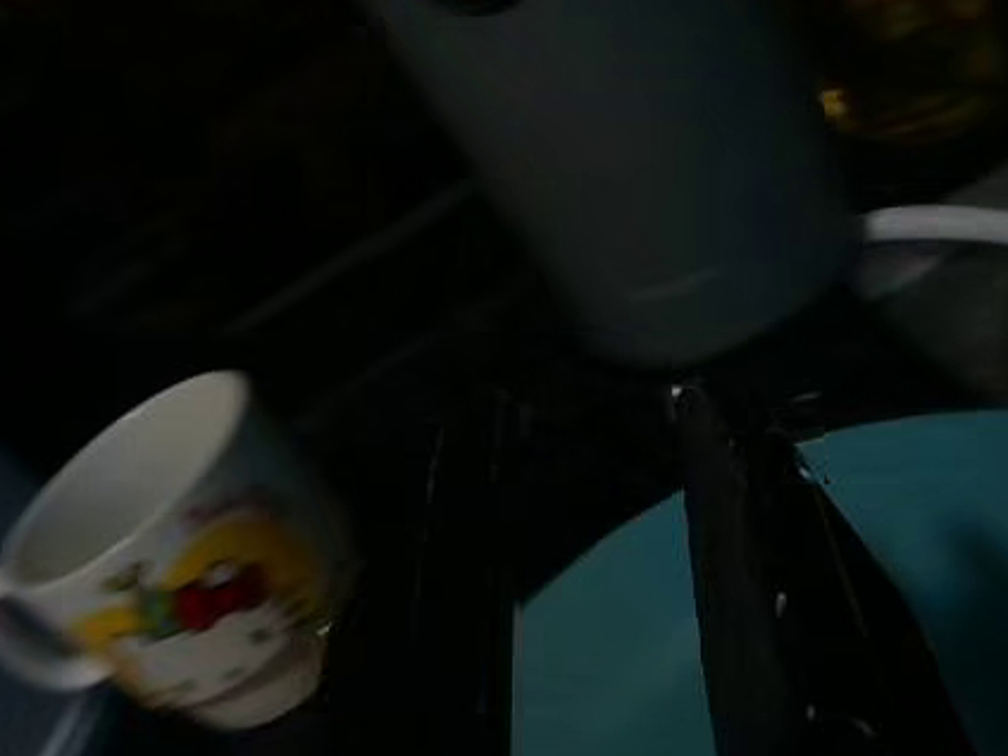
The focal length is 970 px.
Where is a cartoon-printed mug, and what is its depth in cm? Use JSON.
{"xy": [172, 547], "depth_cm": 25.9}
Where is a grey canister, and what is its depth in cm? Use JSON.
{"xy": [568, 29], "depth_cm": 26.2}
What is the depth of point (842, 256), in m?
0.319
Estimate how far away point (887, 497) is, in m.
0.213
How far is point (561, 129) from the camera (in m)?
0.282
